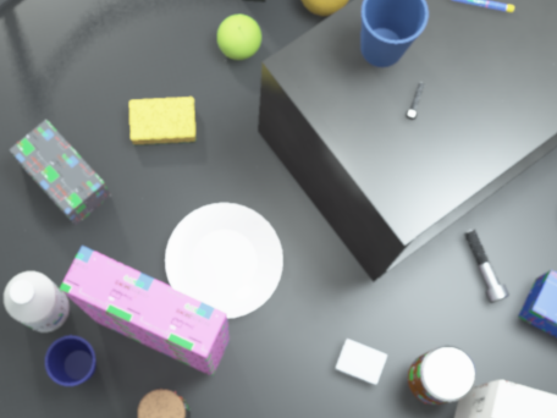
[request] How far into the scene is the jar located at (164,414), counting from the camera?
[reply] Approximately 1.24 m.
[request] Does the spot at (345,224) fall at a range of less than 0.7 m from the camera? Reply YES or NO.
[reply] NO.
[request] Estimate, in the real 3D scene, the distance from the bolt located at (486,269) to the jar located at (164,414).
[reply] approx 0.51 m
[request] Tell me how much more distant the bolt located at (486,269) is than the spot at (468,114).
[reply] 0.20 m farther.
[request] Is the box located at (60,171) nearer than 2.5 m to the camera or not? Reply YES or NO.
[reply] YES.
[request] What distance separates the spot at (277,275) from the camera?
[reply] It's 1.39 m away.
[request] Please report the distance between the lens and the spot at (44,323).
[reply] Close to 1.30 m.
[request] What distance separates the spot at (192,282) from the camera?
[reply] It's 1.39 m away.
